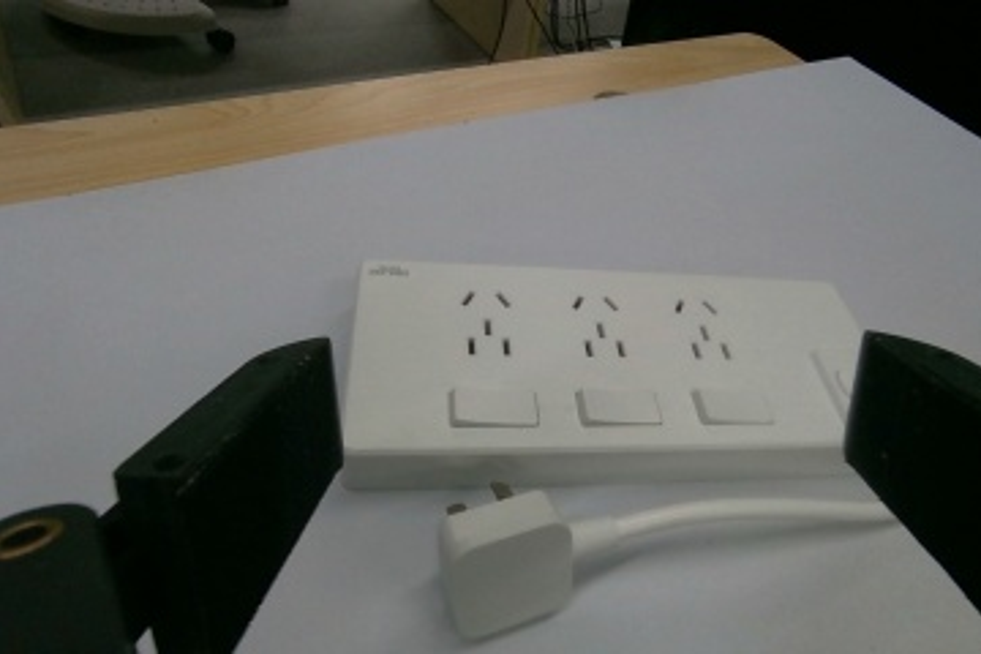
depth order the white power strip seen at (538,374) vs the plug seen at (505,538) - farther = the white power strip
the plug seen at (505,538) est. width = 3.7 cm
